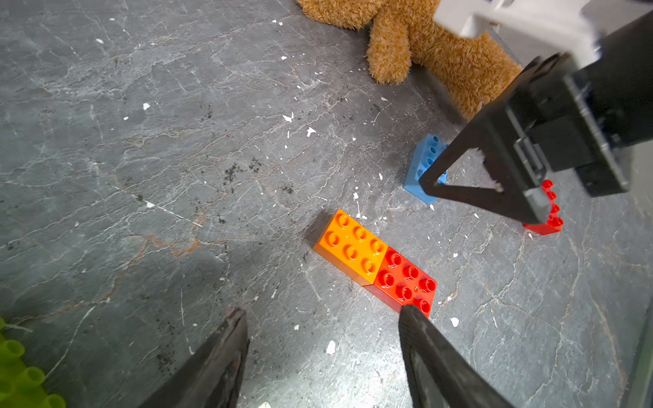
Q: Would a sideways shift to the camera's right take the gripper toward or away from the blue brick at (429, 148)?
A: Toward
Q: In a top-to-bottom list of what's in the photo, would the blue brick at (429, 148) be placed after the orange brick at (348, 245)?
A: No
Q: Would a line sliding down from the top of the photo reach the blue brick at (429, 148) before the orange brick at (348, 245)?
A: Yes
